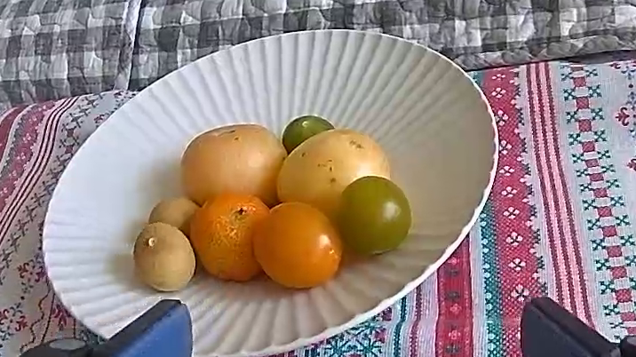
Q1. width of the greenish tomato at [372, 216], in millimetres? Answer in JSON.
A1. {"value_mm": 28}

